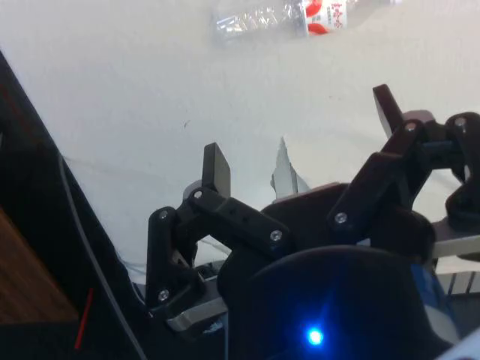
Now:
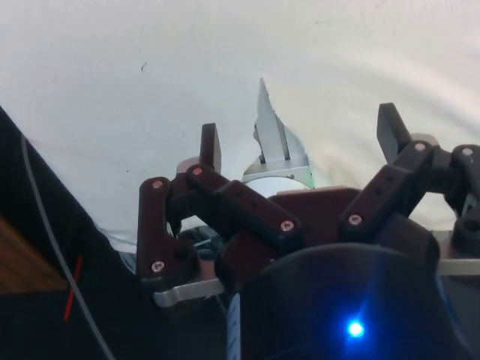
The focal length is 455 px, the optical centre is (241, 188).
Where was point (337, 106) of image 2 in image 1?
[342, 162]
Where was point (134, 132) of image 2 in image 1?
[169, 176]
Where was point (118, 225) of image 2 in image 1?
[140, 258]
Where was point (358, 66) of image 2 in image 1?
[361, 131]
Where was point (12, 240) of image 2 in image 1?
[36, 270]
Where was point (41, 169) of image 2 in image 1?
[80, 205]
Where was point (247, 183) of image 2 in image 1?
hidden
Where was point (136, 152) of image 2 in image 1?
[167, 193]
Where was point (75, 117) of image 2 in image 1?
[121, 161]
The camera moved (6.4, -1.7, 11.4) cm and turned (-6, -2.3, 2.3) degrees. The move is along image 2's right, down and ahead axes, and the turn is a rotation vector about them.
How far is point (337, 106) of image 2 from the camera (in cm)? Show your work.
In image 1: (342, 162)
Lens distortion: small
Without the rotation = (342, 162) rotated by (6, 2.3, -2.3) degrees = (361, 109)
Disparity in x = 361 - 337 = 24 px
Pixels from centre = 361 - 241 = 120 px
Depth = (focal length * move right - pixels from centre * move ahead) / disparity = (455 * 6.4 - 120 * 11.4) / 24 = (2912 - 1368) / 24 = 1544 / 24 = 64.3 cm
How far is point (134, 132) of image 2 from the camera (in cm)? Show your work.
In image 1: (169, 176)
Lens distortion: small
Without the rotation = (169, 176) rotated by (6, 2.3, -2.3) degrees = (186, 131)
Disparity in x = 186 - 134 = 52 px
Pixels from centre = 186 - 241 = -55 px
Depth = (focal length * move right - pixels from centre * move ahead) / disparity = (455 * 6.4 - (-55) * 11.4) / 52 = (2912 - (-627)) / 52 = 3539 / 52 = 68.1 cm
